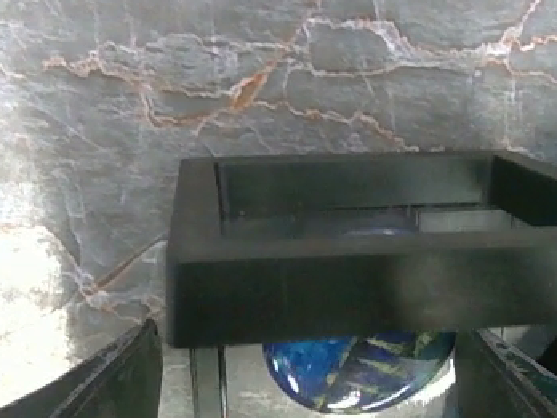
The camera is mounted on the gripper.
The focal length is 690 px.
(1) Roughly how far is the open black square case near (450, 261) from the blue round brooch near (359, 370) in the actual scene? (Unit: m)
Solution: 0.074 m
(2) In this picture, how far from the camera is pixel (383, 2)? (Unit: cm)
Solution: 13.9 cm
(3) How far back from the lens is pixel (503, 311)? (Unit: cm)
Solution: 7.7 cm
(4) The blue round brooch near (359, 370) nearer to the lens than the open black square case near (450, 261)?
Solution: No
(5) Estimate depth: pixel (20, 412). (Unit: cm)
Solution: 9.6 cm
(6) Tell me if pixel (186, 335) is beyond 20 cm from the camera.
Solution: No
